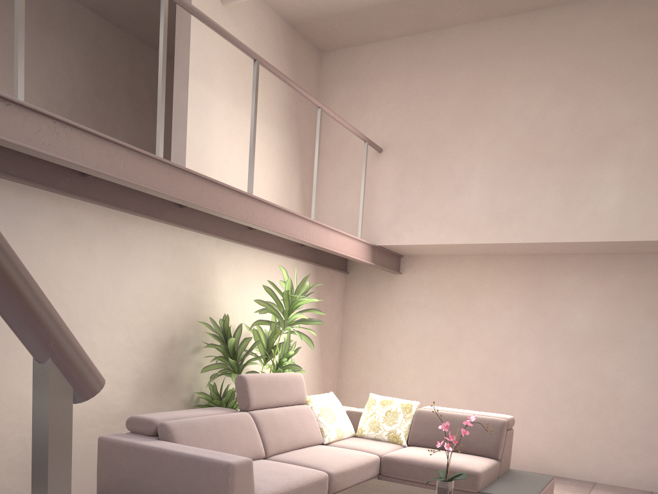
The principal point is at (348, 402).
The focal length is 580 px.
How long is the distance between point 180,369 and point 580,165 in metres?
3.86

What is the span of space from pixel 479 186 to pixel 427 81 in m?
1.20

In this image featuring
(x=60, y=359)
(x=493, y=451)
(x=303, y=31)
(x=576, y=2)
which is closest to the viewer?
(x=60, y=359)

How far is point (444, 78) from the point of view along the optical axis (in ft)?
18.4

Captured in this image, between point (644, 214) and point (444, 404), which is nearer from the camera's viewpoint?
point (644, 214)

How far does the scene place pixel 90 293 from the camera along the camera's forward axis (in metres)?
3.97

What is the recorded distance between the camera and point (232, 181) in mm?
5224

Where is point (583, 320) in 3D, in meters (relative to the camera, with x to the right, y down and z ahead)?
(2.33, -0.82, 5.78)

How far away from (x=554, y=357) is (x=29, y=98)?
552 cm

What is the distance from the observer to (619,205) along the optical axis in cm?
496

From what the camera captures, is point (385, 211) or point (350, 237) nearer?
point (350, 237)

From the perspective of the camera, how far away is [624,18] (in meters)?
4.86

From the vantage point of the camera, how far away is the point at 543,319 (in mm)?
5957

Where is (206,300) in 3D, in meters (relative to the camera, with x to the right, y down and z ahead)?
(-1.21, -0.87, 4.96)

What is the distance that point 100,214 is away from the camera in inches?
156

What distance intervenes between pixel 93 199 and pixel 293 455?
2.17 meters

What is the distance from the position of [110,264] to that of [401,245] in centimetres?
296

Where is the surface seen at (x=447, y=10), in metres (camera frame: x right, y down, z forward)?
(0.89, -3.55, 5.27)

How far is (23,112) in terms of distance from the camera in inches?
108

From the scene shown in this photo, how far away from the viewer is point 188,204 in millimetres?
3715

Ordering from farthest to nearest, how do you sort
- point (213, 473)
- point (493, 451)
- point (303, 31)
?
point (303, 31) > point (493, 451) > point (213, 473)

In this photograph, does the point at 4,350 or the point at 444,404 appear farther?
the point at 444,404

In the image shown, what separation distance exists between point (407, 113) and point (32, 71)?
3.48 m
